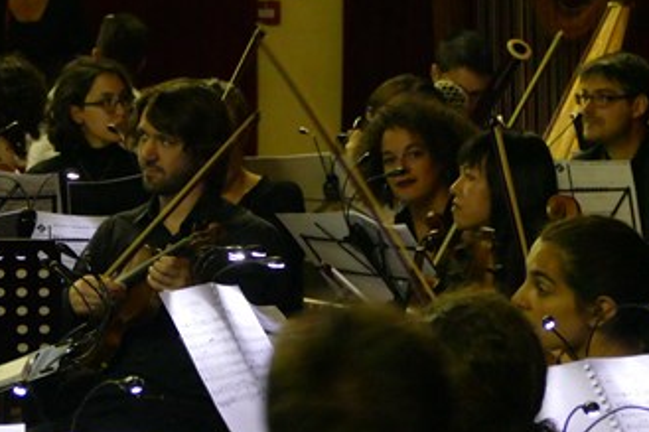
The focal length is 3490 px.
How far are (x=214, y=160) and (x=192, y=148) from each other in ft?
0.63

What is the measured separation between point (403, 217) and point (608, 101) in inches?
49.6

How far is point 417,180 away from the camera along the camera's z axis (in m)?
9.34

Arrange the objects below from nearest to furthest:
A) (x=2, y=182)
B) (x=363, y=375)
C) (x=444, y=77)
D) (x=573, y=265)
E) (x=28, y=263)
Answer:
(x=363, y=375) < (x=573, y=265) < (x=28, y=263) < (x=2, y=182) < (x=444, y=77)

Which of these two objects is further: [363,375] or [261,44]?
[261,44]

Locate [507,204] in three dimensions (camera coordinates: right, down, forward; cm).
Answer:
(45, -3, 853)

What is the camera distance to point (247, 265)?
861cm

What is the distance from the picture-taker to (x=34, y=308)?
777 cm

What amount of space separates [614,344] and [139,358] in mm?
2196

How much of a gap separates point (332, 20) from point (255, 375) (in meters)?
11.5

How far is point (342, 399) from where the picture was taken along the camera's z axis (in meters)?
3.60

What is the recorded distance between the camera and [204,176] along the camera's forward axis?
8.80 m

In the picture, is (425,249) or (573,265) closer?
(573,265)

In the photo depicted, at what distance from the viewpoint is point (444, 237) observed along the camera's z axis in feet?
28.9

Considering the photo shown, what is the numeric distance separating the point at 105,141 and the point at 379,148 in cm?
187

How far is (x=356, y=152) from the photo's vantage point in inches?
404

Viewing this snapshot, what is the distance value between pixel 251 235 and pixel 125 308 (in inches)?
16.8

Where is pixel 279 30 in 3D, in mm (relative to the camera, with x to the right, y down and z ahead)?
(-238, -971, 18251)

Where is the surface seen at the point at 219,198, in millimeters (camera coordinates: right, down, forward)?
(-268, -45, 8925)

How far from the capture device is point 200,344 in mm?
6793

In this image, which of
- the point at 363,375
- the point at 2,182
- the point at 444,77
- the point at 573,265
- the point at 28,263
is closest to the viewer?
the point at 363,375

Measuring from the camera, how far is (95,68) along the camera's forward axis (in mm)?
11284

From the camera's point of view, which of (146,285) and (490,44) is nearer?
(146,285)
